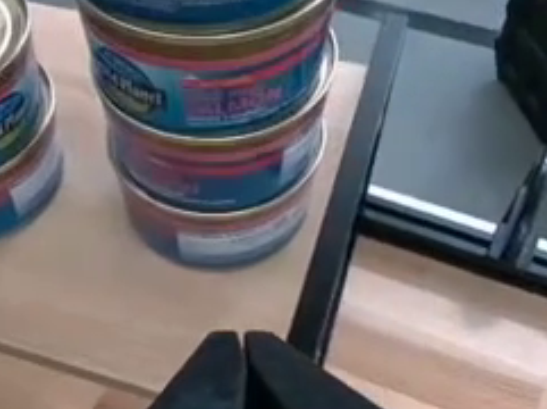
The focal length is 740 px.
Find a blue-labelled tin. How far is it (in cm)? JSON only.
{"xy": [203, 173], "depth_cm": 25.7}
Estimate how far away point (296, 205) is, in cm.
28.9
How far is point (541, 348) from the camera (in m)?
0.439
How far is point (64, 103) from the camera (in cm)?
37.1
